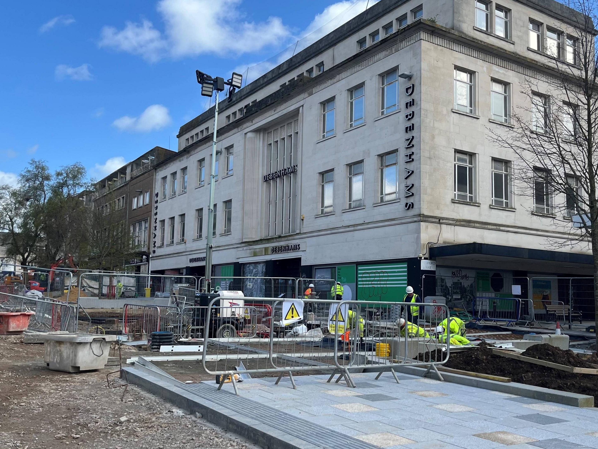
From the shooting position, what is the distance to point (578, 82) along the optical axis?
1201cm

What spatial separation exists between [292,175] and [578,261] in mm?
16849

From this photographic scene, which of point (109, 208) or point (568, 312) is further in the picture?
point (109, 208)

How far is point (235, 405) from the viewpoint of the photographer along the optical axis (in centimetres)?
685

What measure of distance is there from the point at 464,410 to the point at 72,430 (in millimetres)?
4484

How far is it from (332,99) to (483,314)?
1398 cm

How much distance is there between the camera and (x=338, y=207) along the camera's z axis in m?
29.4

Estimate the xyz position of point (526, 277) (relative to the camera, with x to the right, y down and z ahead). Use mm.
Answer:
(10153, 2355, 25438)

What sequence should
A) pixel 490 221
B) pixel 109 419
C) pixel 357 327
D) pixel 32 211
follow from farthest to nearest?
1. pixel 32 211
2. pixel 490 221
3. pixel 357 327
4. pixel 109 419

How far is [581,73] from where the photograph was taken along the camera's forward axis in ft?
40.9

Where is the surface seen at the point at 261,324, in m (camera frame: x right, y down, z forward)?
(-0.83, 2.19, 12.86)

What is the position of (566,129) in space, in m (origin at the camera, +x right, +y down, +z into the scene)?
(5.77, -2.05, 12.26)

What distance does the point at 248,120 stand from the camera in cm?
3991

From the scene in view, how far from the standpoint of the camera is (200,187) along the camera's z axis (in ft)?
153

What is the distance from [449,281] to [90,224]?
35.2 m

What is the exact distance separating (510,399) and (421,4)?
25821 mm

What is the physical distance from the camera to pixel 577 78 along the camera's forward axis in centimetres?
1192

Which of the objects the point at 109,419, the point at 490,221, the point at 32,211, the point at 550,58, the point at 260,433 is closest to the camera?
the point at 260,433

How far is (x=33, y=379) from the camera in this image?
996 centimetres

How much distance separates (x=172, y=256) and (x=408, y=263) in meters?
29.5

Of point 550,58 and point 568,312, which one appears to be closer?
point 550,58

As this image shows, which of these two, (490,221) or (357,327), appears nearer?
(357,327)

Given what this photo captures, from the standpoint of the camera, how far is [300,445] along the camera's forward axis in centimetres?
505
